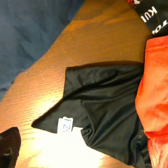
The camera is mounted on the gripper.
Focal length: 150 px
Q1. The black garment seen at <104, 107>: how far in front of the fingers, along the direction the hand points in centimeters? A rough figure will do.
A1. 16 centimetres

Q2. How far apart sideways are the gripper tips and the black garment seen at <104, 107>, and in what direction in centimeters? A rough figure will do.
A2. 2 centimetres to the right

